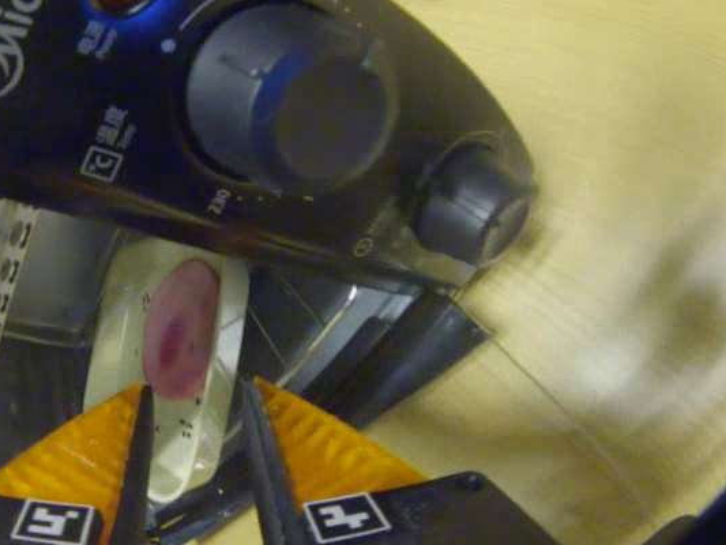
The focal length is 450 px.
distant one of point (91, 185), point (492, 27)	point (492, 27)
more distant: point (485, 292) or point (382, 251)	point (485, 292)
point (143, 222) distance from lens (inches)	3
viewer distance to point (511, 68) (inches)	7
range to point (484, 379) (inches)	7
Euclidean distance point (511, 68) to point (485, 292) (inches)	5
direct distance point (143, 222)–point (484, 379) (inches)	6
